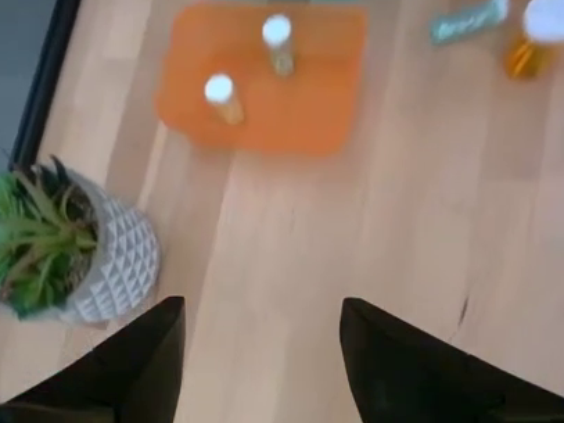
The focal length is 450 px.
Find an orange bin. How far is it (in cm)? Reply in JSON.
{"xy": [298, 108], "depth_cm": 46.5}
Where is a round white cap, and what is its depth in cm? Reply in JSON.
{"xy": [219, 85], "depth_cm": 42.1}
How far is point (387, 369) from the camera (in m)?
0.08
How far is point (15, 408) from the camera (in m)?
0.04
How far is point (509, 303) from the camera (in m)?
0.39
